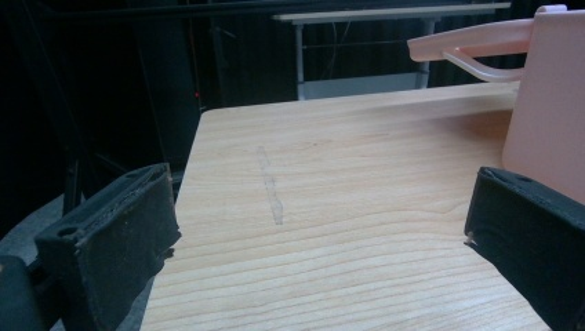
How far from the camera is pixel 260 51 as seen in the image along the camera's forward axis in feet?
3.388

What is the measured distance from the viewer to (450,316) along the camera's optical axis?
0.465 feet

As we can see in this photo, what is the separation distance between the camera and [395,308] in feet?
0.483

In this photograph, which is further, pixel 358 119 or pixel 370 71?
pixel 370 71

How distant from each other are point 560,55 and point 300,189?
207 millimetres

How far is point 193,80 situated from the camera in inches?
38.35

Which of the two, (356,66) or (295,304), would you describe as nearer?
(295,304)

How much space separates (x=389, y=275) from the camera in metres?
0.166

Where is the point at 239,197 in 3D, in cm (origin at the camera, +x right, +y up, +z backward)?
(-4.3, -2.6, -24.3)

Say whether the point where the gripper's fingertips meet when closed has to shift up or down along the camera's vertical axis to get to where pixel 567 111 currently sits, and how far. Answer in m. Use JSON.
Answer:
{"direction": "up", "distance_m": 0.045}

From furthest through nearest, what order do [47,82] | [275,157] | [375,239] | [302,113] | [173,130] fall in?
[173,130] → [47,82] → [302,113] → [275,157] → [375,239]

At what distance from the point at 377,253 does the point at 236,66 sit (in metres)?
0.964

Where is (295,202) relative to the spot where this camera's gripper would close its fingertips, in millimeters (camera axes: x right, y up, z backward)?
(-7, -21, -120)

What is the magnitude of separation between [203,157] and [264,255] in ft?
0.527

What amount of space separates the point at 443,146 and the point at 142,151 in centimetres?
97.5

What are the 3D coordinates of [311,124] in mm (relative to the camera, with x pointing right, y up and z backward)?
(23, 52, -380)

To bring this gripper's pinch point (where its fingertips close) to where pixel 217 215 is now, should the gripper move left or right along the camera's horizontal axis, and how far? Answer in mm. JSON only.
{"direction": "left", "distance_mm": 66}

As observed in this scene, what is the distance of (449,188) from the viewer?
0.782ft

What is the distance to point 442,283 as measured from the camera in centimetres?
15.9

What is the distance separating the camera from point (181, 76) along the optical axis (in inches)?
37.80

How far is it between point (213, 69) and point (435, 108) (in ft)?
2.474

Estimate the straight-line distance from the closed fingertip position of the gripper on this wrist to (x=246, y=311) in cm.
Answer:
8.3

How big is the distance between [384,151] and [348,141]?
4.3 centimetres

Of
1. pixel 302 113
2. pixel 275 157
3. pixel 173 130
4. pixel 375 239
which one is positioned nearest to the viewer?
pixel 375 239

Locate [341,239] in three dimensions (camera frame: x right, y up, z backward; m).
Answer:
(0.031, -0.047, -0.193)

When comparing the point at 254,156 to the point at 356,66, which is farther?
the point at 356,66

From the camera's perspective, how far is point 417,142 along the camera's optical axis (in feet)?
1.043
